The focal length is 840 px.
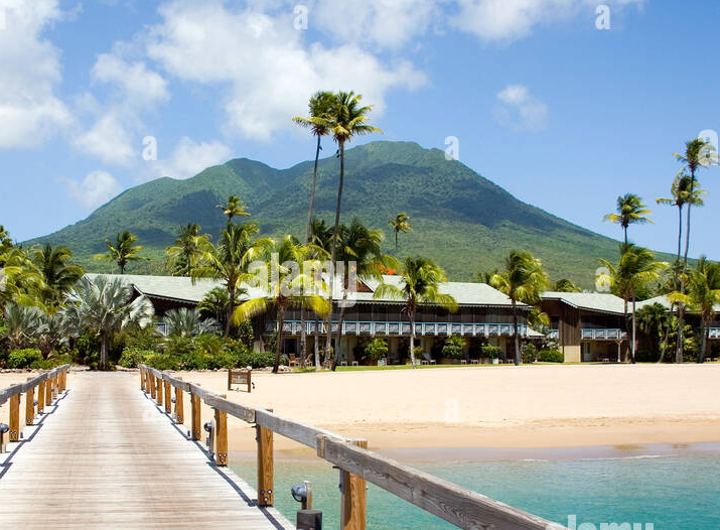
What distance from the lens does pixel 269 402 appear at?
27.0m

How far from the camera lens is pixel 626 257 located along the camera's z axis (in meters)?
65.9

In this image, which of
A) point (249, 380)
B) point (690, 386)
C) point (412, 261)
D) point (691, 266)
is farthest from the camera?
point (691, 266)

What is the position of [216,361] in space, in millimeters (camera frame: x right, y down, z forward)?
(-7974, 5324, 45629)

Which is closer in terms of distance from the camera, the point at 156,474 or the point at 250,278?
the point at 156,474

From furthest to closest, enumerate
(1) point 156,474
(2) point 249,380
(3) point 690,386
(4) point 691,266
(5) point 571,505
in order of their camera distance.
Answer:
(4) point 691,266, (3) point 690,386, (2) point 249,380, (5) point 571,505, (1) point 156,474

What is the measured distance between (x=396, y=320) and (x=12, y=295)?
2760cm

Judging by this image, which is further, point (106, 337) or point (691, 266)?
point (691, 266)

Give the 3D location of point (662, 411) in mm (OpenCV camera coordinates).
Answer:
(9489, 4651, 26843)

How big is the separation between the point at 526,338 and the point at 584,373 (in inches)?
849

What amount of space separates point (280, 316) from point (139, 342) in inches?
341

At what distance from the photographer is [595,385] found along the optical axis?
122ft

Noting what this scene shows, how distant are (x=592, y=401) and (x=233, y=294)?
26.1m

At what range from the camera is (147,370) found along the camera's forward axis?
83.6ft

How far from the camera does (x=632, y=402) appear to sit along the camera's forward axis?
2937 centimetres

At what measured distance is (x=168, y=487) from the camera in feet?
29.0

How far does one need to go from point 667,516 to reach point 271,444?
7449 millimetres

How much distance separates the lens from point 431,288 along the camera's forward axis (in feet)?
195

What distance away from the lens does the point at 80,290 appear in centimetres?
4699

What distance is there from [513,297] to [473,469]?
1906 inches

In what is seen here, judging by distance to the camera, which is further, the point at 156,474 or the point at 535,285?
the point at 535,285

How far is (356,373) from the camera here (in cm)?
4709

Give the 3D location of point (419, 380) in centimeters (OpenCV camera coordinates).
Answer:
(282, 555, 4015)
